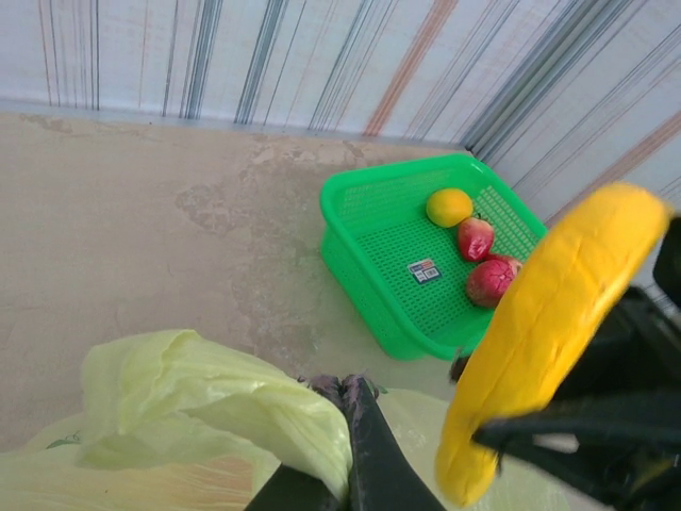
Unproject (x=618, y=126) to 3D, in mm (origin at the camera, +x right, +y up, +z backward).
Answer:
(505, 226, -733)

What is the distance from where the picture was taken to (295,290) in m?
0.511

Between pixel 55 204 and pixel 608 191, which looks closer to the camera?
pixel 608 191

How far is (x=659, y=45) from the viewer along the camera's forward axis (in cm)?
67.8

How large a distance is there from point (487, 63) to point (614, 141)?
270mm

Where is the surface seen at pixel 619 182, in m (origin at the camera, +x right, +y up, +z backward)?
(0.509, 0.126, -0.736)

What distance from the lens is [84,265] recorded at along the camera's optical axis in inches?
16.51

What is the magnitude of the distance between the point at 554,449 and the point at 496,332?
56mm

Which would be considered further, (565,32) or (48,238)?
(565,32)

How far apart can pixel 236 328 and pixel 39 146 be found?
1.046 ft

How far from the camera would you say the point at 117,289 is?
41.9 cm

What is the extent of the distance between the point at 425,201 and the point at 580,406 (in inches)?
21.75

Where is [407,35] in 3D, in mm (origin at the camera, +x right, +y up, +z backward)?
(115, 354, -671)

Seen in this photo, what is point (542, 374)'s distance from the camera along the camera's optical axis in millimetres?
153

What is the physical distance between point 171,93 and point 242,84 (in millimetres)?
104

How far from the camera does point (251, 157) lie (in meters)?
0.621

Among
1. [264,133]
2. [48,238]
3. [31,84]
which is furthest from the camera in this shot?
[264,133]

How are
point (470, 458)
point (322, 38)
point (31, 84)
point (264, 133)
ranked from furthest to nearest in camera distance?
point (264, 133) → point (322, 38) → point (31, 84) → point (470, 458)

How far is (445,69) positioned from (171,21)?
48.0 centimetres

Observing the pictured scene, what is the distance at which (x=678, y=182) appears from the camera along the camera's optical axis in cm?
66.8

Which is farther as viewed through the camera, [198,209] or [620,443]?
[198,209]

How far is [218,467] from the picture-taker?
1.165ft

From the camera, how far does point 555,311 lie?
151 millimetres
